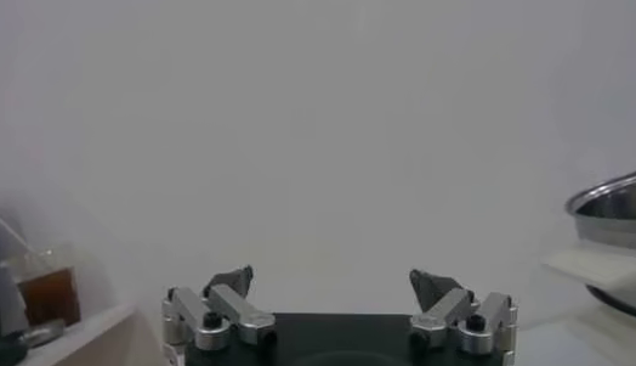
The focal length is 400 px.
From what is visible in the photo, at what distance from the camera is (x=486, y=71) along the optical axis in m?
0.610

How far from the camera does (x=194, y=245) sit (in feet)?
2.180

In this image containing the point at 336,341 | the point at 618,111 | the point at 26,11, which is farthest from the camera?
the point at 26,11

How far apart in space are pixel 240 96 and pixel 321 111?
0.434ft

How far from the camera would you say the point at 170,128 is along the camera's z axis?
655mm

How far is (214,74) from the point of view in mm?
645

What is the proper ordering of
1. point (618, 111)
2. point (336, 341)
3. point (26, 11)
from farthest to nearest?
point (26, 11), point (618, 111), point (336, 341)

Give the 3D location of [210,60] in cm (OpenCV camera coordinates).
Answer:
(-17.5, -19.9, 64.5)

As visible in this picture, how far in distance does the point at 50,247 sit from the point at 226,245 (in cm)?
30.9

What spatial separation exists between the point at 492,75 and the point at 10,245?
83.9 centimetres

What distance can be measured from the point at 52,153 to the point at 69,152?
0.102ft

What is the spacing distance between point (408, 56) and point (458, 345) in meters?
0.541

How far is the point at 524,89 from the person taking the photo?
23.88 inches

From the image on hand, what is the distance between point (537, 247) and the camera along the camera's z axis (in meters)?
0.619

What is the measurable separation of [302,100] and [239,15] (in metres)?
0.172

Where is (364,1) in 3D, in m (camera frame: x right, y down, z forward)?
(0.073, -0.284, 0.622)

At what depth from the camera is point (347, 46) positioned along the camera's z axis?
626mm

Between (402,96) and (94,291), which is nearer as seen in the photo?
(402,96)

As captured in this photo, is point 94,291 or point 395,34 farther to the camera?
point 94,291

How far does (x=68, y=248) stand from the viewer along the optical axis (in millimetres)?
664

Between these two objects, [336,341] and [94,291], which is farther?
[94,291]

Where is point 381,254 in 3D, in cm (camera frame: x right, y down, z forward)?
(10.2, 11.4, 64.1)

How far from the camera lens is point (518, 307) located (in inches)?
24.62
